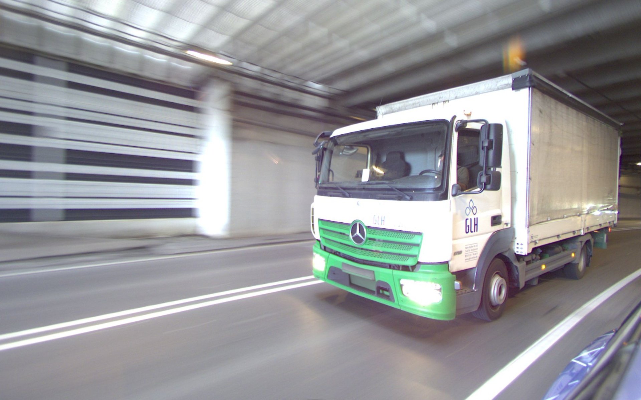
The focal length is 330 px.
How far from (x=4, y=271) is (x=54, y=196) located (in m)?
2.98

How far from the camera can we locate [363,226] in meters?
4.29

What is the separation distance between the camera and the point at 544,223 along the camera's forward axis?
178 inches

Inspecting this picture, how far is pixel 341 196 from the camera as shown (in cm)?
470

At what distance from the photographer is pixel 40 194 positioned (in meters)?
8.27

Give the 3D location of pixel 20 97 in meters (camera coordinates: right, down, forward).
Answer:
(-7.14, -2.29, 7.99)

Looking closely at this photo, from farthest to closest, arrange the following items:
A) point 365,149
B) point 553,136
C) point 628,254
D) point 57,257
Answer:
point 628,254 → point 57,257 → point 365,149 → point 553,136

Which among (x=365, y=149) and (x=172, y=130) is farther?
(x=172, y=130)

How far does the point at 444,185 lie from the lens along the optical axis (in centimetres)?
355

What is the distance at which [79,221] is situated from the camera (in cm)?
877

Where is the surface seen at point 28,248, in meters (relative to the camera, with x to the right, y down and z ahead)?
(-6.08, 1.06, 7.01)

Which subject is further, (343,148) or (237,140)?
(237,140)

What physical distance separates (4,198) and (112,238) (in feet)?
8.47

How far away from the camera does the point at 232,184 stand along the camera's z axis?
1004cm

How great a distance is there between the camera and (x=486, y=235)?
3.80 metres

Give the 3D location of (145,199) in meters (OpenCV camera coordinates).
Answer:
(-5.10, 0.09, 9.87)

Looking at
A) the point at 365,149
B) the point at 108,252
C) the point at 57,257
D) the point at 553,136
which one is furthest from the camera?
the point at 108,252

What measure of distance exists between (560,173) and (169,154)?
983 centimetres

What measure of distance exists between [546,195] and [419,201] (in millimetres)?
2150

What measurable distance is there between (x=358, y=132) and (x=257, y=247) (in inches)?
204

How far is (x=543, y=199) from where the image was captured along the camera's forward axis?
441 cm

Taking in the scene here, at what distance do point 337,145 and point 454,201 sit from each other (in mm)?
2231

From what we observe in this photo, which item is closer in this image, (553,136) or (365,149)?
(553,136)
